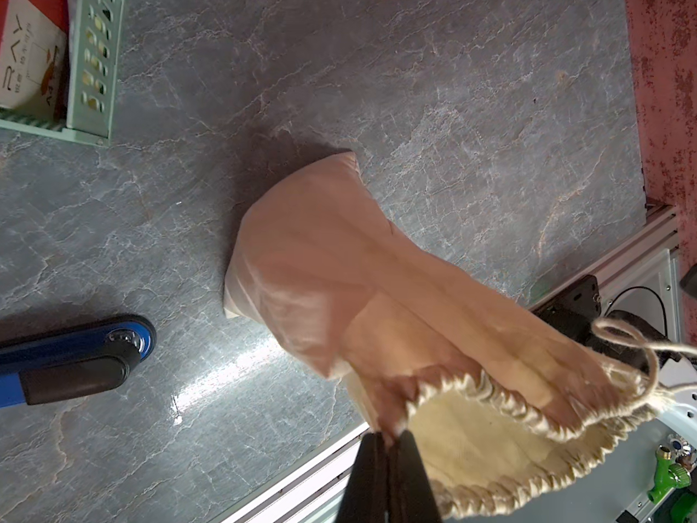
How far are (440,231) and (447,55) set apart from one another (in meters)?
0.19

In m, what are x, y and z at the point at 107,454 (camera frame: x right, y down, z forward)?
(-0.213, 0.161, 0.366)

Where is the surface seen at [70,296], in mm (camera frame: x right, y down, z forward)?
(-224, 25, 330)

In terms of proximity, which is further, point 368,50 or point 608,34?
point 608,34

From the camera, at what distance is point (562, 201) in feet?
1.61

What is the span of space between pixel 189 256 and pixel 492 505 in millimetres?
315

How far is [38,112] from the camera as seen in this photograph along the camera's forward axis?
0.26 metres

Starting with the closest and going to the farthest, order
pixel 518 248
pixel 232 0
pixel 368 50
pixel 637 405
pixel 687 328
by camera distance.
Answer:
pixel 637 405
pixel 232 0
pixel 368 50
pixel 518 248
pixel 687 328

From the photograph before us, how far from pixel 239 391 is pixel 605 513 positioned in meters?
0.73

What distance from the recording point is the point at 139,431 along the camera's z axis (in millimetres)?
371

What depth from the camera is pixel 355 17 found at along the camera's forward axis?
1.158 feet

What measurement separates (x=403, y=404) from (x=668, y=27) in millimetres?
694

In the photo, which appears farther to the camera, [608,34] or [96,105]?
[608,34]

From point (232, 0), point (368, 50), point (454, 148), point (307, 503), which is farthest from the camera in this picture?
point (307, 503)

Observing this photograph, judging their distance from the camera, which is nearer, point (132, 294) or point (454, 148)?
point (132, 294)

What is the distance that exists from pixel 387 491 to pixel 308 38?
1.184 ft

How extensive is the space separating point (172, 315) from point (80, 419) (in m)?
0.11

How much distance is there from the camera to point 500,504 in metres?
0.11

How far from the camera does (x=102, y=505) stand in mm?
374

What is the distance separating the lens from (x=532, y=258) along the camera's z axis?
19.46 inches

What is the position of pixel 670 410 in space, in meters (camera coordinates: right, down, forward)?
(0.343, 0.148, 0.365)

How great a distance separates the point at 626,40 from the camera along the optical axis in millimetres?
473

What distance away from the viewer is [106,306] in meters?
0.34
